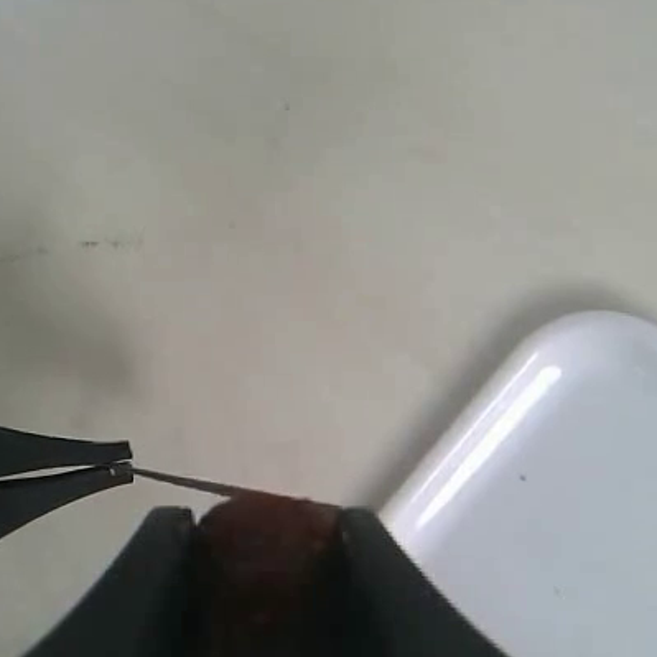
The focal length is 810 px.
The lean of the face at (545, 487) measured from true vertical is 90°.
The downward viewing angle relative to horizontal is 49°.
